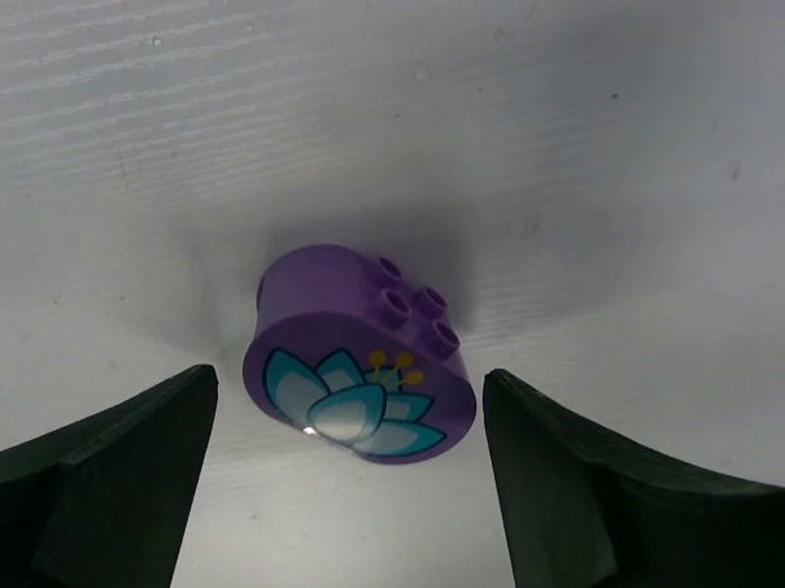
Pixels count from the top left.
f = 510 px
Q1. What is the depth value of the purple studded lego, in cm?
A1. 11.6 centimeters

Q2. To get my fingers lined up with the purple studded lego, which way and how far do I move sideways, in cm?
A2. 0.3 centimeters to the right

